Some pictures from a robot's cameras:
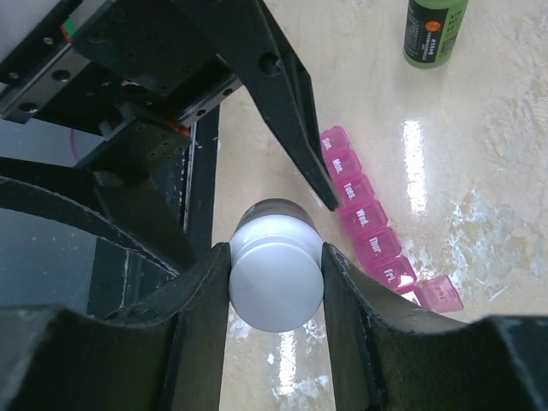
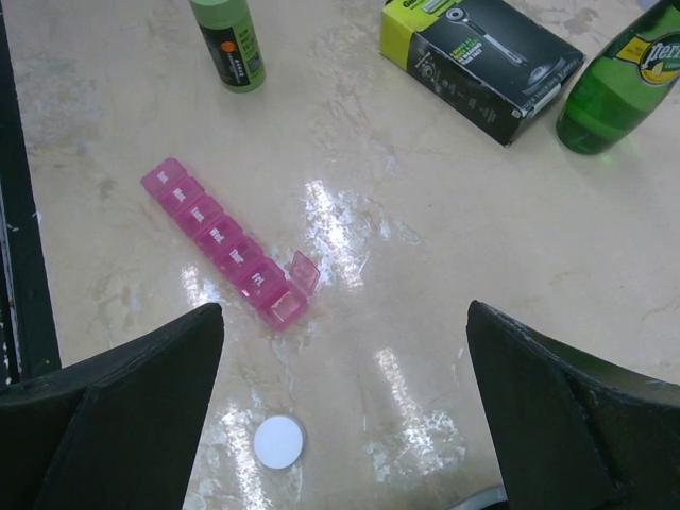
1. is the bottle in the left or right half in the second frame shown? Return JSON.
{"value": "right"}
